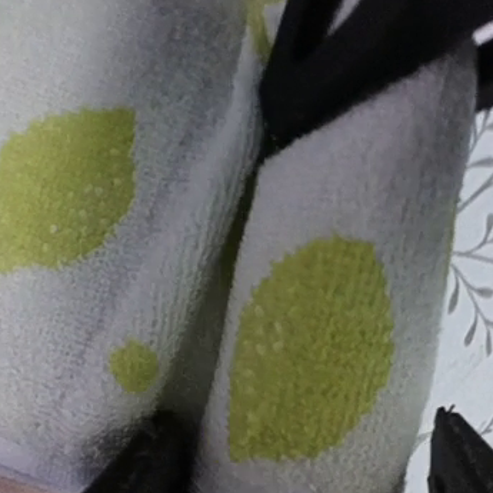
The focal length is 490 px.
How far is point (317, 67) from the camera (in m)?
0.079
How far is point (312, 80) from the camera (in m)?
0.080
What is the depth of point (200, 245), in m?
0.093
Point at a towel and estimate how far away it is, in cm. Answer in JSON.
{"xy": [327, 355], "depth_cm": 7.1}
